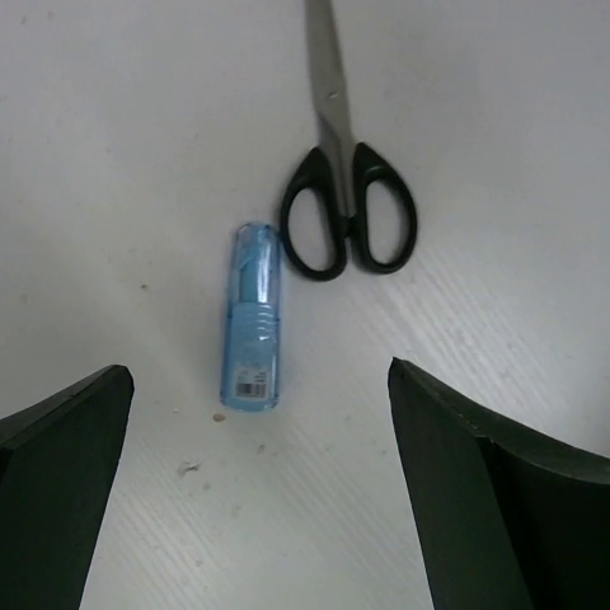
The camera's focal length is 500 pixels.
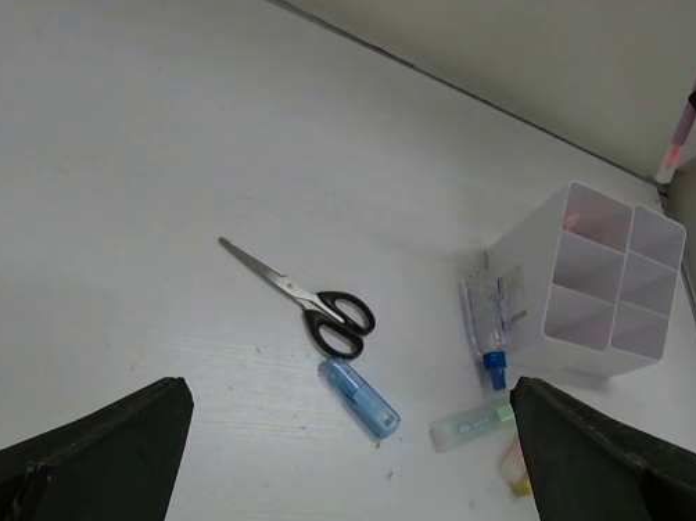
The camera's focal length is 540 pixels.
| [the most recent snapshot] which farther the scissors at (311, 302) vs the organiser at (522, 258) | organiser |
